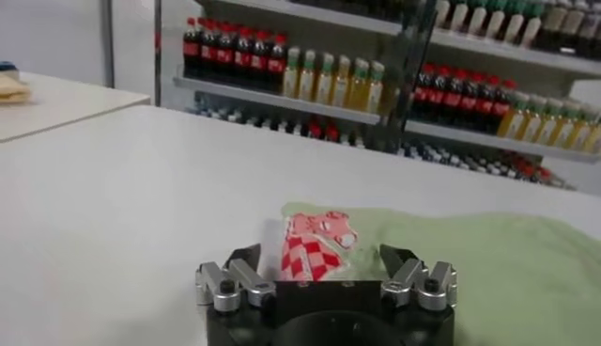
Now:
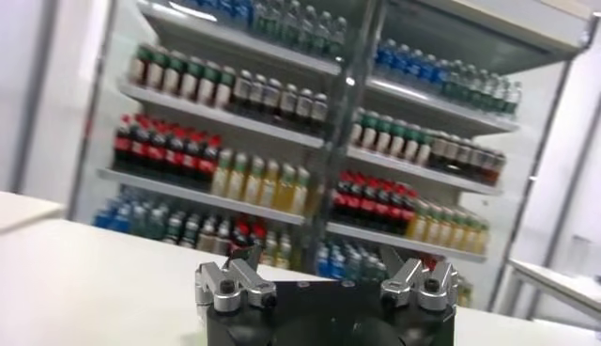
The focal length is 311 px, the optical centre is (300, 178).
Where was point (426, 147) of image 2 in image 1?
[536, 21]
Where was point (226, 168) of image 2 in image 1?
[296, 67]
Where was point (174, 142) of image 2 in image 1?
[240, 42]
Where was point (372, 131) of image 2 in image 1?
[464, 7]
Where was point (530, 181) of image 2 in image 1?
out of view
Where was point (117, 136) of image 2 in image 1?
[186, 42]
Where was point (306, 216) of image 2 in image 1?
[382, 115]
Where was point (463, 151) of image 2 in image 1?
[589, 22]
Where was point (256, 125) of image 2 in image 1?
[325, 14]
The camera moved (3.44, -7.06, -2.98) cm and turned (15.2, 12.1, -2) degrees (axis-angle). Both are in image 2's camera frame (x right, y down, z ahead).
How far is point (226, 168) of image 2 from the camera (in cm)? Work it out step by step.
In image 1: (296, 67)
Lens distortion: small
Without the rotation = (296, 67) rotated by (-15.2, -12.1, 2) degrees = (233, 151)
Parallax in y = 151 − 168 = -17 px
Pixels from centre = 151 − 178 = -27 px
Depth = (focal length × move down − pixels from centre × move ahead) / parallax = (311 × (-7.06) − (-27) × (-2.98)) / (-17) = (-2195.66 − 80.46) / (-17) = -2276.12 / (-17) = 133.9 cm
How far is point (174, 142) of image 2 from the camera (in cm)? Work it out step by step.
In image 1: (240, 42)
Lens distortion: small
Without the rotation = (240, 42) rotated by (-15.2, -12.1, 2) degrees = (179, 124)
Parallax in y = 124 − 142 = -18 px
Pixels from centre = 124 − 178 = -54 px
Depth = (focal length × move down − pixels from centre × move ahead) / parallax = (311 × (-7.06) − (-54) × (-2.98)) / (-18) = (-2195.66 − 160.92) / (-18) = -2356.58 / (-18) = 130.9 cm
